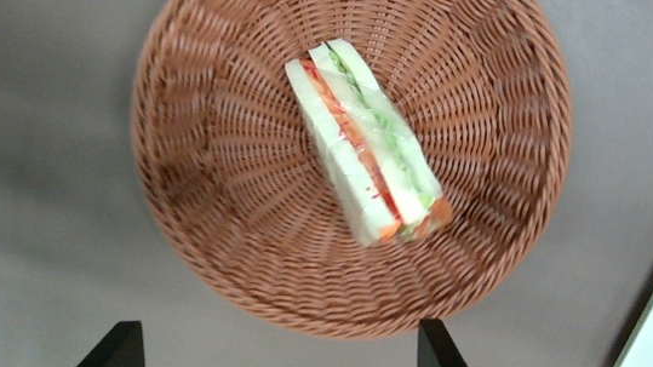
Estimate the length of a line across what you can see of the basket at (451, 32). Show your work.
Real size ≈ 28.7 cm
Edge pixels: (132, 121), (570, 121)
Size in pixels = 570 - 132 = 438 px
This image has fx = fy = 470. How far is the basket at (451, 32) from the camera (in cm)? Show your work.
Depth = focal length * real size / size in pixels = 470 * 28.7 / 438 = 30.8 cm
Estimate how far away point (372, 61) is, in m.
0.337
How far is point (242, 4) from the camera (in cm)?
31.5
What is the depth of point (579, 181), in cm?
37.1
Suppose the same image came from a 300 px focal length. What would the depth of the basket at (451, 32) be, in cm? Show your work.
Depth = focal length * real size / size in pixels = 300 * 28.7 / 438 = 19.7 cm
